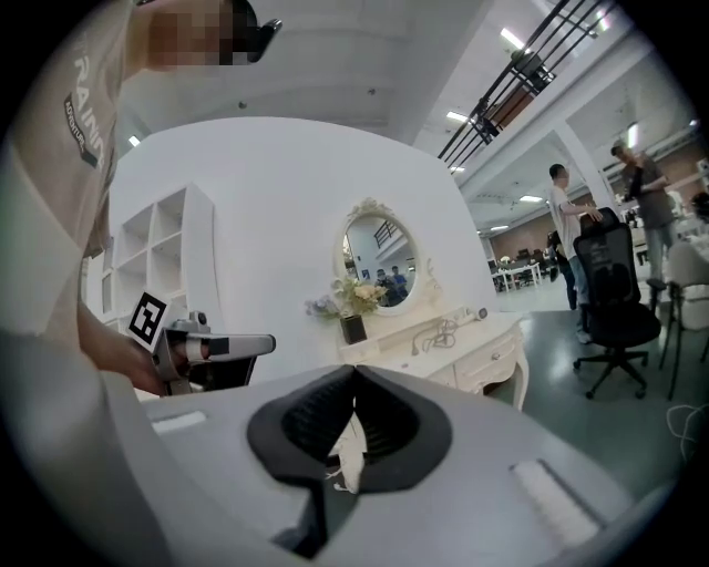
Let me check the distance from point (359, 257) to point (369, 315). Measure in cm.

35.2

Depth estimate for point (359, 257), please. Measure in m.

1.011

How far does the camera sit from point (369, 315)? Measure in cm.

90.7

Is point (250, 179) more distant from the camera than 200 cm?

no

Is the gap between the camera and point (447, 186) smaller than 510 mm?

no

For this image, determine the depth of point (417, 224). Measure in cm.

104.1

